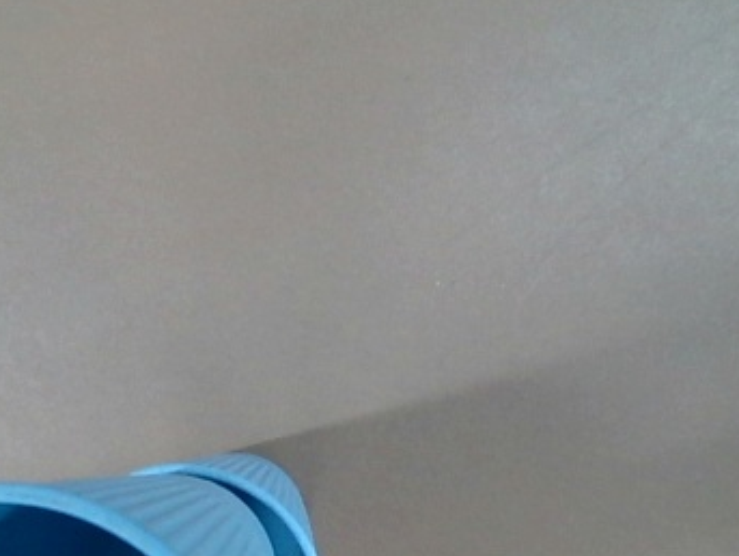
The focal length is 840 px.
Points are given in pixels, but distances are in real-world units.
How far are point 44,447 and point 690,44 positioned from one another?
12.15 inches

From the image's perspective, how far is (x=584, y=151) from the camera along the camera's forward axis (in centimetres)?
34.1

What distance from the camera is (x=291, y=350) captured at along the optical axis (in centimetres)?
34.0

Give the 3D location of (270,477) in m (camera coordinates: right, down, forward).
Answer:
(-0.038, 0.077, 0.315)

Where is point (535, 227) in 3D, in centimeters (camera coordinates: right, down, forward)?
(6.6, -2.0, 34.0)

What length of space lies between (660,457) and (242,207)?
19.7 centimetres

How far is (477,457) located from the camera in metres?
0.34

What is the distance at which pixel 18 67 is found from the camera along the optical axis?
1.133 ft

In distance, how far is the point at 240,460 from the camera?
32.0cm

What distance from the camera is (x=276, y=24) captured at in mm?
344

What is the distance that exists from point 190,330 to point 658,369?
0.19 metres

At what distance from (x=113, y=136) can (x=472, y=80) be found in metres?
0.15

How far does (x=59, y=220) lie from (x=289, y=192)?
9.7 centimetres

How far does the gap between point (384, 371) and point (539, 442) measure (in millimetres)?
69

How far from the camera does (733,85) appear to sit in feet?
1.12

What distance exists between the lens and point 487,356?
0.34 metres

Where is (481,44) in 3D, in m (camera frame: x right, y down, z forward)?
(0.044, -0.092, 0.343)

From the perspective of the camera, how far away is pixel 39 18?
0.35m
